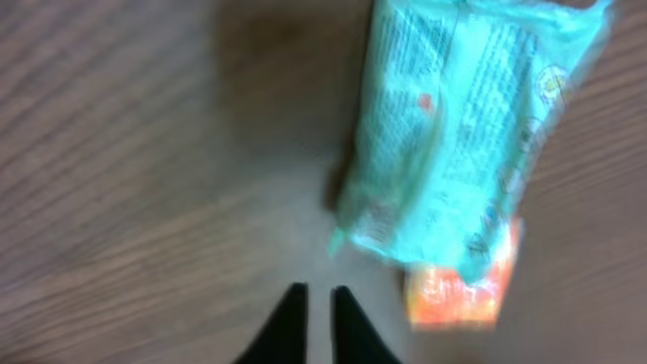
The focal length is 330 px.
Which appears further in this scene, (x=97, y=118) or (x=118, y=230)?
(x=118, y=230)

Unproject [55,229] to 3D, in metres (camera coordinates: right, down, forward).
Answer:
(-0.137, 0.025, 0.167)

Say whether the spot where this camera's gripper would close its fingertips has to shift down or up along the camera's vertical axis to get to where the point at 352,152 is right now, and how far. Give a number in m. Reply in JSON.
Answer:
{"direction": "up", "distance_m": 0.049}

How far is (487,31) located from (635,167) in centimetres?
13.8

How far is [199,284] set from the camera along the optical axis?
195 mm

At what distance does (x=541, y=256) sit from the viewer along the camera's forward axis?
0.213 meters

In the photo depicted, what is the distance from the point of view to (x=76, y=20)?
0.410 ft

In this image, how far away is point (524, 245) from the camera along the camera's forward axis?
207 mm

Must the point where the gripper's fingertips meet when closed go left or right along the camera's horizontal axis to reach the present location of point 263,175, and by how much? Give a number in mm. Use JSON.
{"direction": "left", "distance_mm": 29}

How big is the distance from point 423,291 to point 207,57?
173 mm

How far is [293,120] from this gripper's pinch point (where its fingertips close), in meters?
0.086

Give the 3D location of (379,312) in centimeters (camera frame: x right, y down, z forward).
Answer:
(4.0, 9.0, 22.3)

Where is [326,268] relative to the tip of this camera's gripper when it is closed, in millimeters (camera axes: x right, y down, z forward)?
(3, 18, 104)

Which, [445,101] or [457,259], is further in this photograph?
[457,259]

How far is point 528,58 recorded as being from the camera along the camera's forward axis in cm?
13.2

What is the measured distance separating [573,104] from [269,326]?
7.12 inches

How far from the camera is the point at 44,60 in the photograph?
5.13 inches

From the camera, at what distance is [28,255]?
17.3 cm

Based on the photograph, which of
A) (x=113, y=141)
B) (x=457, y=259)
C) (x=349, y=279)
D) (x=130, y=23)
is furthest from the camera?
(x=349, y=279)

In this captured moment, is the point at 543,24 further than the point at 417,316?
No

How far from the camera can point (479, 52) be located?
0.426ft

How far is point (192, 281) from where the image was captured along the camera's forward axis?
193 mm

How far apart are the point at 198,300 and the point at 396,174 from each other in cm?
14.3

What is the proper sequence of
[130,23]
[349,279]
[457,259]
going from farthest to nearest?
1. [349,279]
2. [457,259]
3. [130,23]

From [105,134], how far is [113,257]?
0.073 metres

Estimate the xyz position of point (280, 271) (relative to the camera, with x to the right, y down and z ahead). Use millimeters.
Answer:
(-24, 54, 197)
